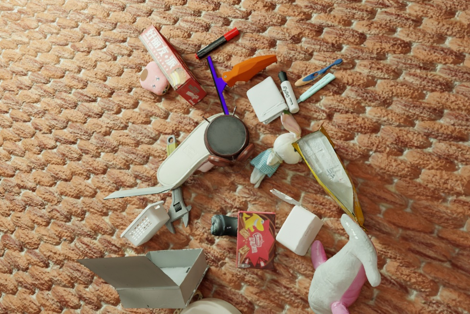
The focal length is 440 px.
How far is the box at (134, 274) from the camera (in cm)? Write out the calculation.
Edges: (77, 260), (204, 252)
Actual span parallel to the image plane ~ 28.0 cm
Span in the image = sqrt((204 - 77)**2 + (260 - 252)**2) = 127 px
Distance from the camera = focal length * actual span / span in the image = 440 * 28.0 / 127 = 97.0 cm
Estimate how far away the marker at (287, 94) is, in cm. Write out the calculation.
Edges: (280, 71), (295, 113)
Actual span parallel to the image plane ~ 11.6 cm
Span in the image = sqrt((295 - 280)**2 + (113 - 71)**2) = 45 px
Distance from the camera = focal length * actual span / span in the image = 440 * 11.6 / 45 = 113.4 cm
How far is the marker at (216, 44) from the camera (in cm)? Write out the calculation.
Edges: (195, 57), (238, 30)
Actual span parallel to the image plane ~ 14.8 cm
Span in the image = sqrt((238 - 195)**2 + (57 - 30)**2) = 51 px
Distance from the camera = focal length * actual span / span in the image = 440 * 14.8 / 51 = 127.7 cm
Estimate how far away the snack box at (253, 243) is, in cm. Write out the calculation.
Edges: (255, 211), (255, 268)
Actual span parallel to the image plane ~ 13.5 cm
Span in the image = 268 - 211 = 57 px
Distance from the camera = focal length * actual span / span in the image = 440 * 13.5 / 57 = 104.2 cm
